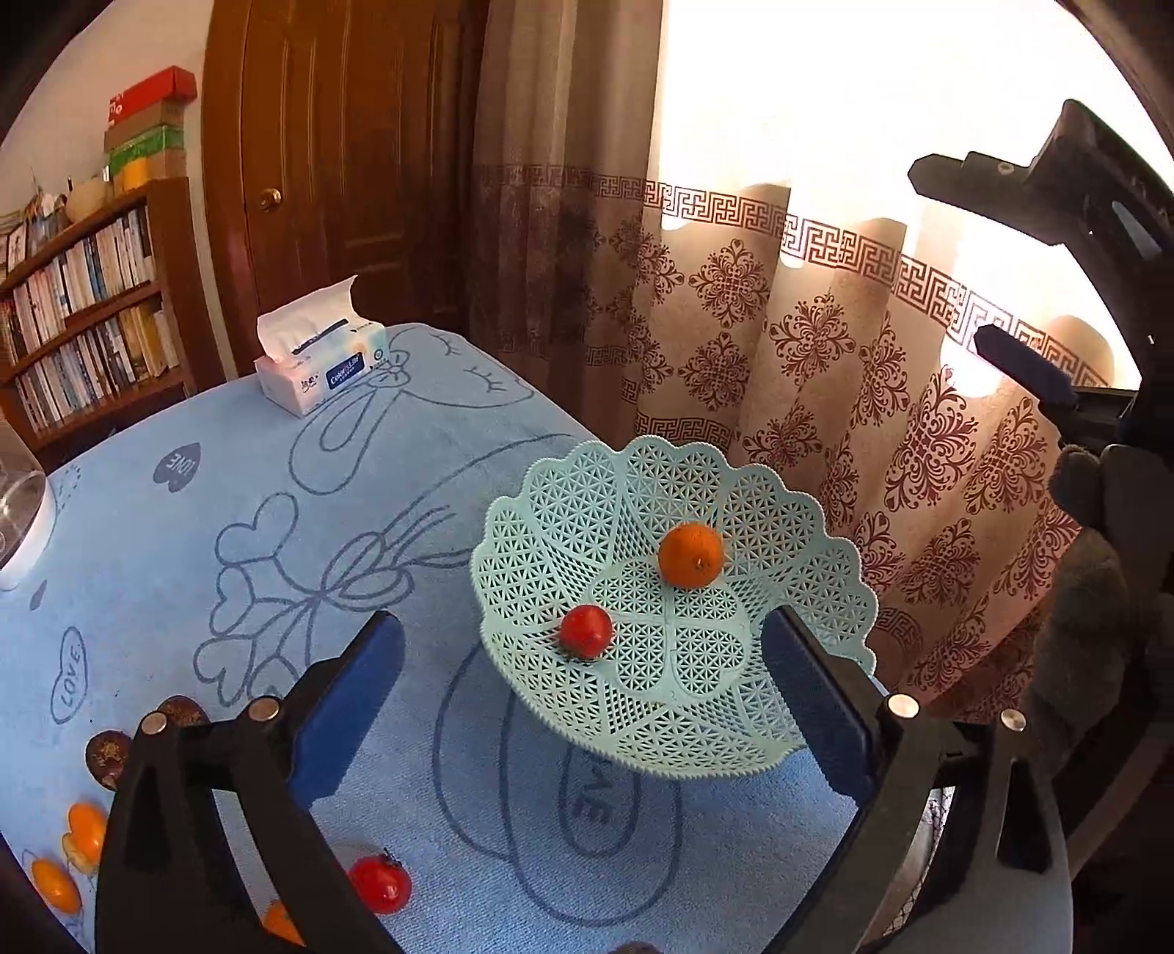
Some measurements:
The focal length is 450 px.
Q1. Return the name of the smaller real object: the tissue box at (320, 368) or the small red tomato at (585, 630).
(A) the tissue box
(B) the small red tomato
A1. B

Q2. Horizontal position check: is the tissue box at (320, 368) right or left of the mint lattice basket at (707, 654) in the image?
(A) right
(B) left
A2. B

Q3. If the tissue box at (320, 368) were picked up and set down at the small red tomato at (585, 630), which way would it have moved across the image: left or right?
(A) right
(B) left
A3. A

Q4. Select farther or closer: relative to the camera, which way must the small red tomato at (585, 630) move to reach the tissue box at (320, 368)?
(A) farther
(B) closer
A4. A

